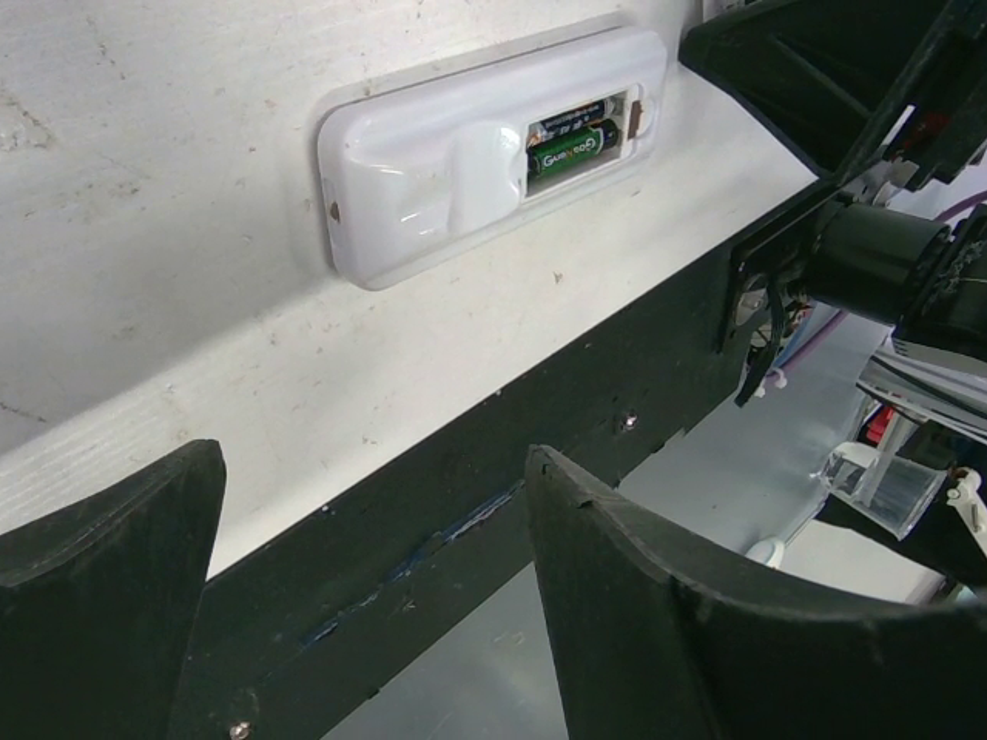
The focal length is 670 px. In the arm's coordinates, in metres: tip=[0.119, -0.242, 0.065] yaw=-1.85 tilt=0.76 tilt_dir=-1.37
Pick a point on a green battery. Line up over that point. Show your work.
Green battery: pixel (555, 154)
Going straight down, the gripper lands at: (246, 353)
Gap right in the image: about 0.100 m
Gap up in the image: about 0.044 m
Image right, in the arm's axes = (cos(yaw), sin(yaw)) = (cos(-1.85), sin(-1.85)) = (-0.276, -0.961)
Image up, in the arm's axes = (-sin(yaw), cos(yaw)) = (0.961, -0.276)
Move = gap right * image right + gap up * image up = 0.100 * (-0.276, -0.961) + 0.044 * (0.961, -0.276) = (0.015, -0.108) m
Goal = tip + move = (0.119, -0.242) + (0.015, -0.108) = (0.134, -0.350) m
Distance to move = sqrt(0.015^2 + (-0.108)^2) = 0.109 m
Lined up to begin with (within 0.02 m)? 0.109 >= 0.02, so no
